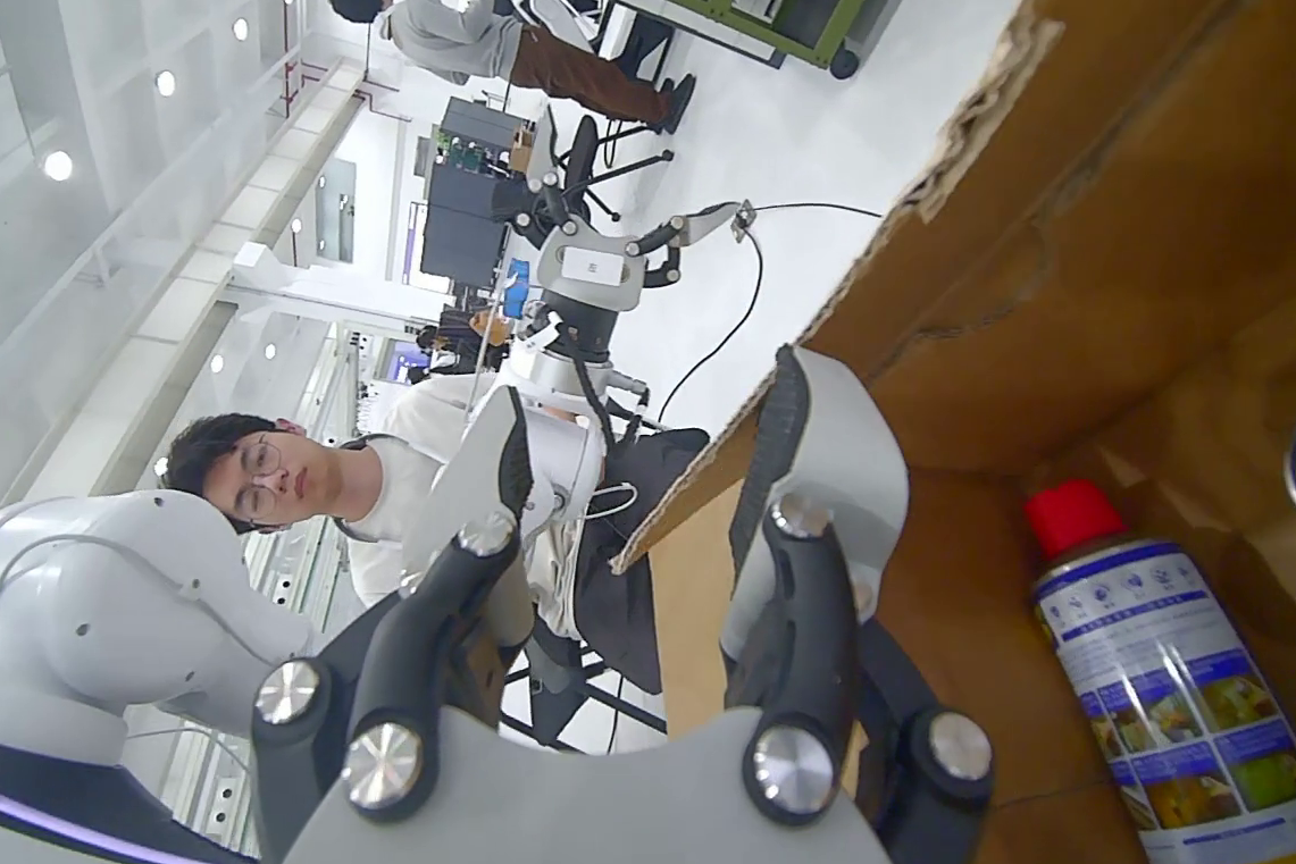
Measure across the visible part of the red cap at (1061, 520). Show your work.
Actual size ≈ 3.3 cm
Opposite edges: (1033, 532), (1109, 502)
Size in the image = √((1109 - 1033)² + (532 - 502)²) = 82 px
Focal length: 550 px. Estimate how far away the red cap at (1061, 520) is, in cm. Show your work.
Distance from the camera = focal length · actual size / size in the image = 550 · 3.3 / 82 = 22.1 cm
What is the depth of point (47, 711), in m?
0.235
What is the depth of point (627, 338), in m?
2.790
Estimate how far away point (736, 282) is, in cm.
187.2
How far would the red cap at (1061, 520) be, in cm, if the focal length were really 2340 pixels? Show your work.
Distance from the camera = focal length · actual size / size in the image = 2340 · 3.3 / 82 = 94.2 cm
